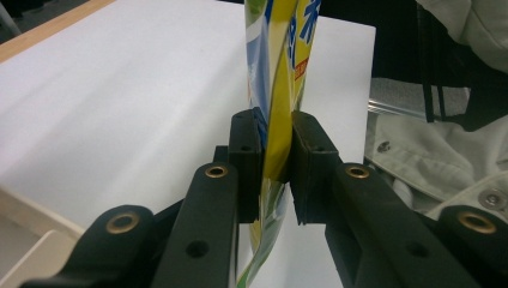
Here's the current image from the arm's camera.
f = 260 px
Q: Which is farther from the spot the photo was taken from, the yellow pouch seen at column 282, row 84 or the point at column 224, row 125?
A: point at column 224, row 125
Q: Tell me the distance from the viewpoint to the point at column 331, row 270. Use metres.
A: 0.200
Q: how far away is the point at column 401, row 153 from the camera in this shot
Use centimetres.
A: 34.0
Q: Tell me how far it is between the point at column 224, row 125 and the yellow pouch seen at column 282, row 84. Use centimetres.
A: 22.3
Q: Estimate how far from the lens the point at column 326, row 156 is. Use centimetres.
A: 8.0
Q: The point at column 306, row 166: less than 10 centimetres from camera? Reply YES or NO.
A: YES
